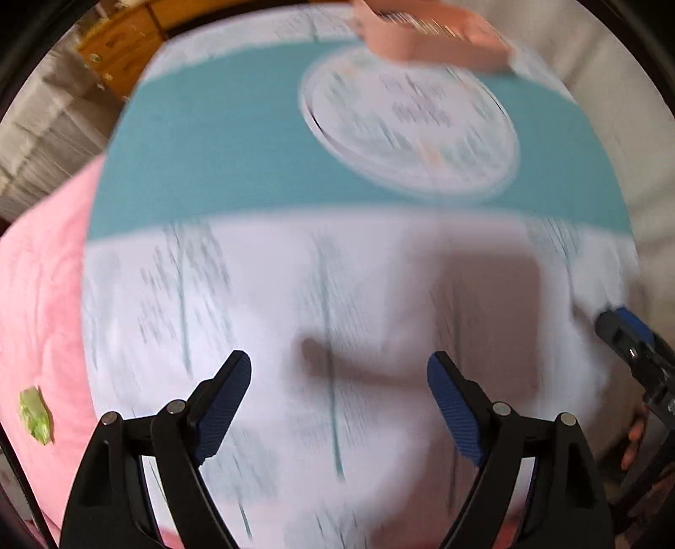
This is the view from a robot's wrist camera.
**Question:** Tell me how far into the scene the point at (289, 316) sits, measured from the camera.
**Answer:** Approximately 156 mm.

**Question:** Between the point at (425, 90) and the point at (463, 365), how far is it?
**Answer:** Approximately 234 mm.

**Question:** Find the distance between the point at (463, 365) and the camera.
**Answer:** Approximately 152 mm.

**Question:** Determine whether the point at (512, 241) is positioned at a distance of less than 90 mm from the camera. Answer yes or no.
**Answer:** No.

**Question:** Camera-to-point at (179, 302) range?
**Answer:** Approximately 156 mm.

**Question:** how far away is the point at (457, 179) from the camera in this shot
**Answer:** Approximately 167 mm.

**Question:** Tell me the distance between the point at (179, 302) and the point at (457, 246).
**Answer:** Approximately 195 mm.

